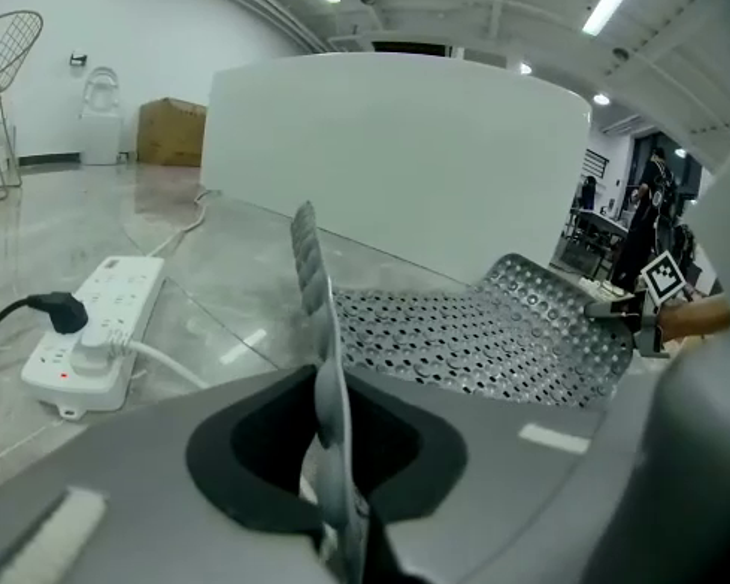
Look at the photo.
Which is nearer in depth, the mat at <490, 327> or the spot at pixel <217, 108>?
mat at <490, 327>

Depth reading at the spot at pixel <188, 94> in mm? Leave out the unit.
1594

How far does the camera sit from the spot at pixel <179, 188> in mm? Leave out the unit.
724

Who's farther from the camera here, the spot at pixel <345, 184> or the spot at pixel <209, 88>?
spot at pixel <209, 88>

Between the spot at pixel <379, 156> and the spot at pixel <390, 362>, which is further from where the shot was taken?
spot at pixel <379, 156>

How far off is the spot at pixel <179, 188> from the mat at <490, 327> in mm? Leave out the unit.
1212

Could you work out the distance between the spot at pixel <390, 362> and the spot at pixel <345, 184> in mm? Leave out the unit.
547

